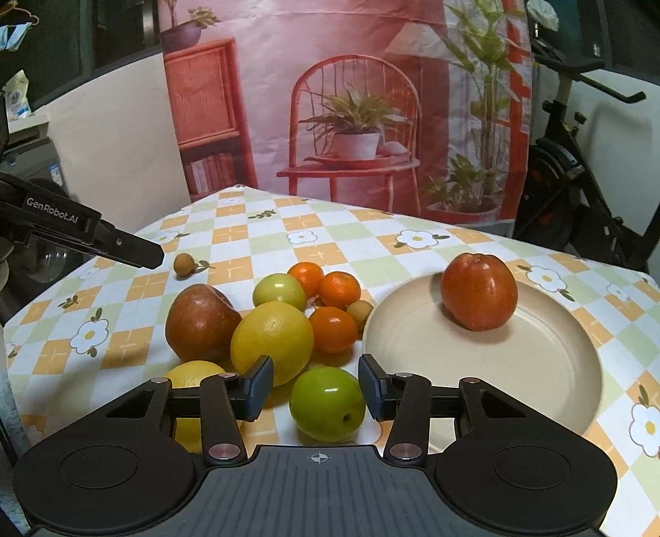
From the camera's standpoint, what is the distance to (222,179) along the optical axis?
843 millimetres

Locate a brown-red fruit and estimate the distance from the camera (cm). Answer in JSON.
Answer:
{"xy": [202, 322], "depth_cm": 20.9}

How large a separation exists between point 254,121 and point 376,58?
0.409 m

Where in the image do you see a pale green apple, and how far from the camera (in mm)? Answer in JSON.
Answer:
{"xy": [279, 291], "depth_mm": 245}

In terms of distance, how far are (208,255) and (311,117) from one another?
0.610 m

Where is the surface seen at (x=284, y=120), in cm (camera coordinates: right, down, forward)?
(-9.3, -48.0, 78.2)

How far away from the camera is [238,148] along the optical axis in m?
0.802

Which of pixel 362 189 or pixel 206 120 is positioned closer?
pixel 206 120

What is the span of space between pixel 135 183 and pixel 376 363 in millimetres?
1297

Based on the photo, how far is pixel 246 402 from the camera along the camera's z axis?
3.83 inches

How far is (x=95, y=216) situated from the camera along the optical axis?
0.445 ft

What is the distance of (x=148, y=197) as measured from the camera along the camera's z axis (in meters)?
1.101

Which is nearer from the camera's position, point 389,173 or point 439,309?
point 439,309

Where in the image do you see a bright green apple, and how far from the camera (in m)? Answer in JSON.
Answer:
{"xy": [328, 403], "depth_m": 0.150}

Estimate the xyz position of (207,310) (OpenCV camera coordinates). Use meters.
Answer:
(-0.080, 0.016, 0.213)

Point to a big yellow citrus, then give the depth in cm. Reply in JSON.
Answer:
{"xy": [272, 341], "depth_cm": 19.3}

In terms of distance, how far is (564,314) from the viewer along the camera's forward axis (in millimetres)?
207

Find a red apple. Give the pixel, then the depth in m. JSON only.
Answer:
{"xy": [479, 291], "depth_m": 0.216}

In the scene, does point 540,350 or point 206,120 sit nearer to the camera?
point 540,350

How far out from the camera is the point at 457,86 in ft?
2.529

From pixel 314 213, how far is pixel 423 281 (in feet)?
0.886

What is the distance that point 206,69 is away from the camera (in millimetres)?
647

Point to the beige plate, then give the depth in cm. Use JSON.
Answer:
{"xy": [536, 372], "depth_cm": 18.8}
